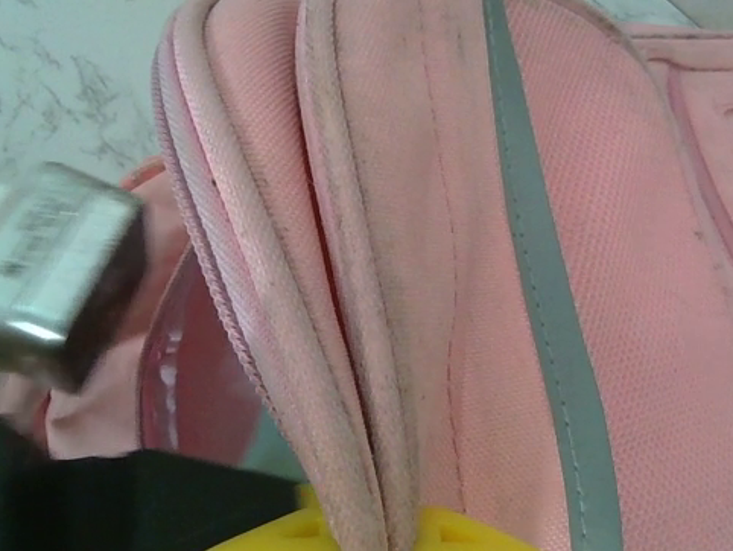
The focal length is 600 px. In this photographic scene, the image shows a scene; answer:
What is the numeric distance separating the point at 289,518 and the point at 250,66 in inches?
2.70

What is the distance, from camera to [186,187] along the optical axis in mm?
87

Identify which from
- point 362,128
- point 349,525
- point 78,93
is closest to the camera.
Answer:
point 349,525

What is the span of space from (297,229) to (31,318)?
73 mm

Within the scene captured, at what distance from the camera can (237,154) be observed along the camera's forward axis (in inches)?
3.36

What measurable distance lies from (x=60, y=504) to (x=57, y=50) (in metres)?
0.319

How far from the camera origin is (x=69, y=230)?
0.442 feet

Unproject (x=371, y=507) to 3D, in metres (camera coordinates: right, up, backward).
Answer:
(0.001, -0.028, -0.072)

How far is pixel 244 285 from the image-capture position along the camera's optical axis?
8.0 centimetres

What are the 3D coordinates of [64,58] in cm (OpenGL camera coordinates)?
(-17.2, 12.3, -34.7)

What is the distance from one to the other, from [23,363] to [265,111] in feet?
0.276

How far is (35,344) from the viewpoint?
12.5 cm

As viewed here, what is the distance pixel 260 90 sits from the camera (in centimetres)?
9.4

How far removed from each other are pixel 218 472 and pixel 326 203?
0.061 metres

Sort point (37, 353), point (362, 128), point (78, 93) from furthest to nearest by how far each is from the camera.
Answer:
point (78, 93) > point (37, 353) > point (362, 128)

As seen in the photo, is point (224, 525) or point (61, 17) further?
point (61, 17)

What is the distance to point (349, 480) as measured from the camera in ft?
0.236

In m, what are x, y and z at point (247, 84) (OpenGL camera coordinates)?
(-0.018, 0.029, -0.093)

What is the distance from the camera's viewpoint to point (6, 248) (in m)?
0.130

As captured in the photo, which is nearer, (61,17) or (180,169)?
(180,169)

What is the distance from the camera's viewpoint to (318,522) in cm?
8.1
